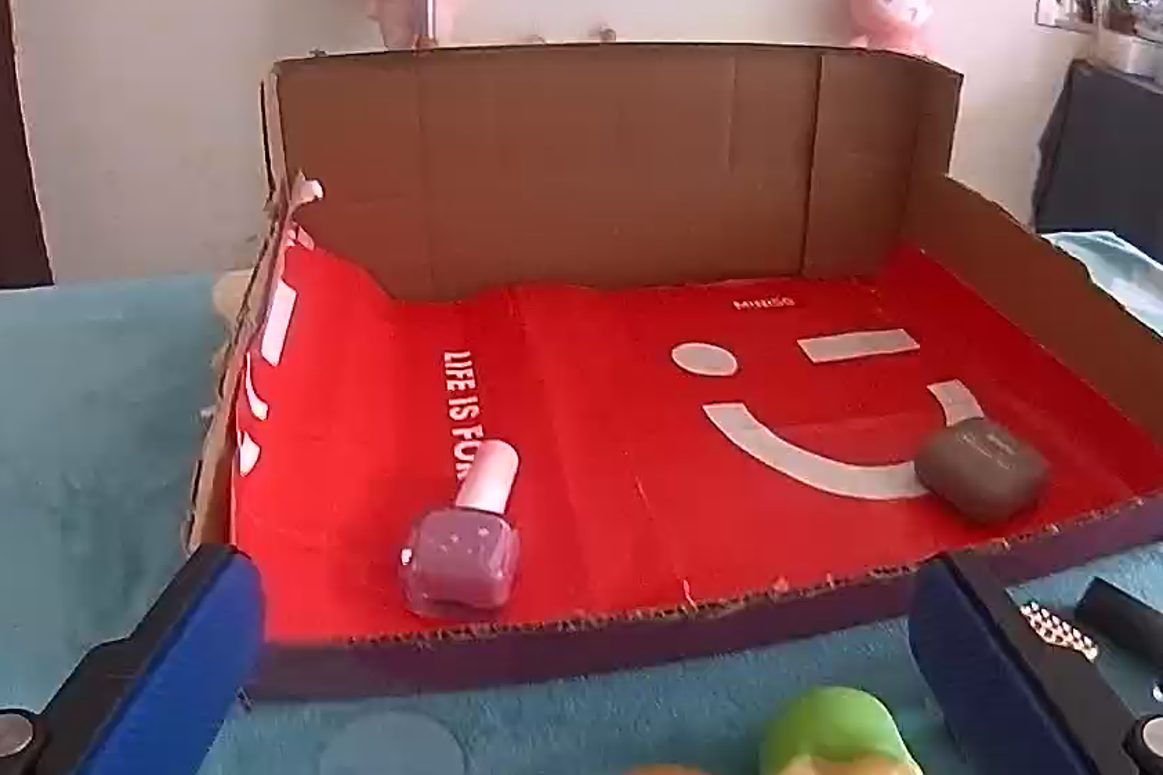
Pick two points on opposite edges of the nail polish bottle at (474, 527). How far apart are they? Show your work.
Real size ≈ 3.2 cm
Edges: (414, 530), (513, 526)
Size in pixels = √((513 - 414)² + (530 - 526)²) = 99 px
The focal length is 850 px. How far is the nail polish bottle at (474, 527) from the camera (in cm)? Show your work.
Depth = focal length · real size / size in pixels = 850 · 3.2 / 99 = 27.5 cm
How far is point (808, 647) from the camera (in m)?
0.256
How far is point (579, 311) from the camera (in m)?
0.442
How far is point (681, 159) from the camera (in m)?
0.446
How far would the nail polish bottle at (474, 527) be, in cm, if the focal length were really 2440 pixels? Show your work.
Depth = focal length · real size / size in pixels = 2440 · 3.2 / 99 = 78.9 cm
